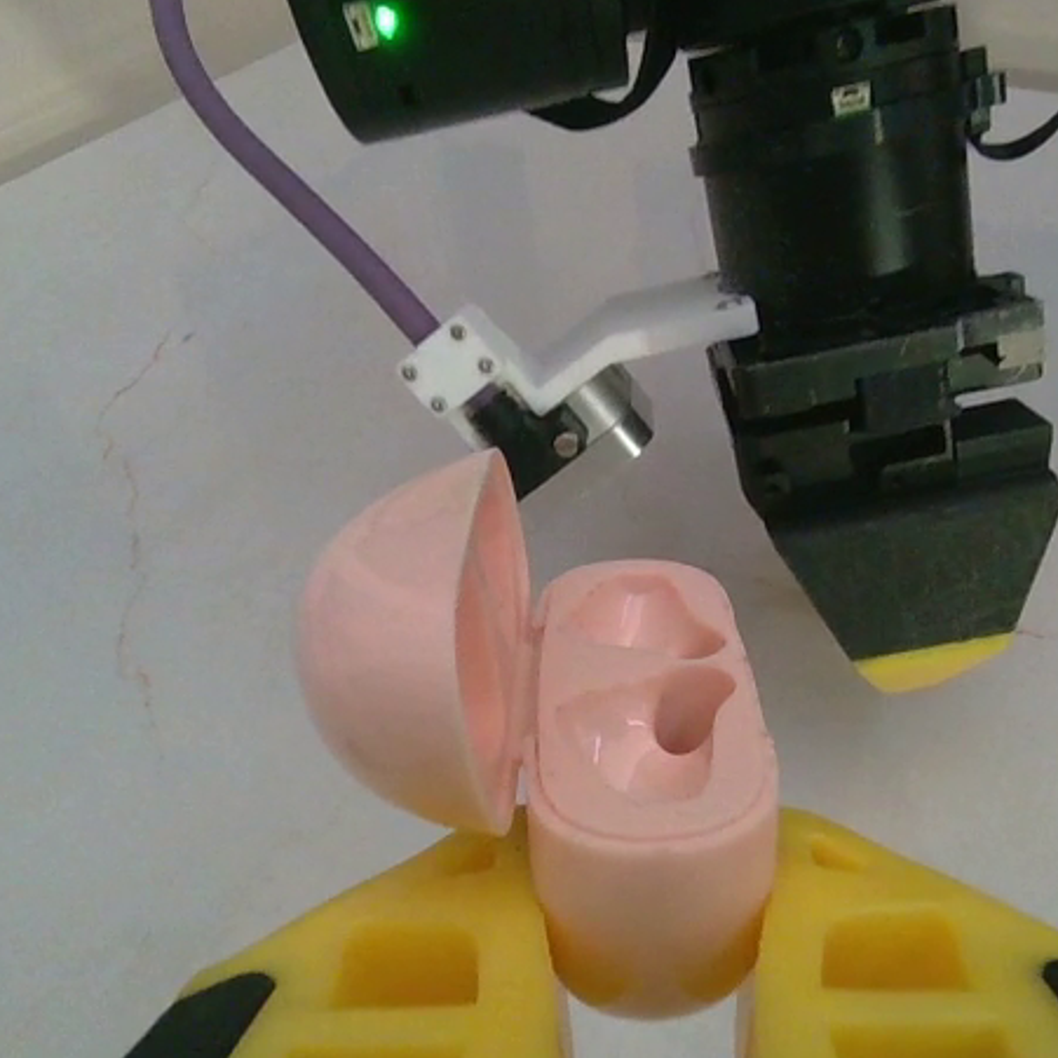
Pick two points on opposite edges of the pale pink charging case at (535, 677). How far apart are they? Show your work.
Real size ≈ 4.4 cm
Edge pixels: (368, 510), (764, 906)
Apparent size = √((764 - 368)² + (906 - 510)²) = 560 px
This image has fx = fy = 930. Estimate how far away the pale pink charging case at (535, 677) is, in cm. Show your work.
Depth = focal length × real size / apparent size = 930 × 4.4 / 560 = 7.3 cm
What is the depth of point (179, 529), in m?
0.321
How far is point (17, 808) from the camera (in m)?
0.246
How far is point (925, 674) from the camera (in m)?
0.204
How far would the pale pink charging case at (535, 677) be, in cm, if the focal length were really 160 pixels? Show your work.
Depth = focal length × real size / apparent size = 160 × 4.4 / 560 = 1.3 cm
